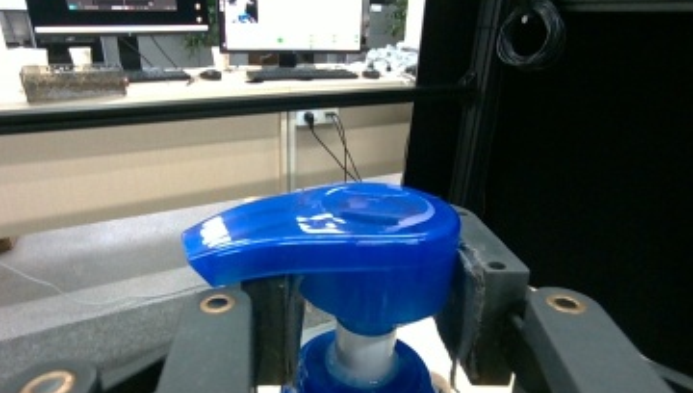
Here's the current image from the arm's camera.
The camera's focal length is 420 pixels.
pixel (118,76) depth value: 50.7 inches.
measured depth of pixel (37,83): 46.7 inches.
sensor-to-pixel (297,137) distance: 62.2 inches.
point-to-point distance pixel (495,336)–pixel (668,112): 44.6 inches.
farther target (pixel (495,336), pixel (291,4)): Pixel (291,4).
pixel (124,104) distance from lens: 33.6 inches.
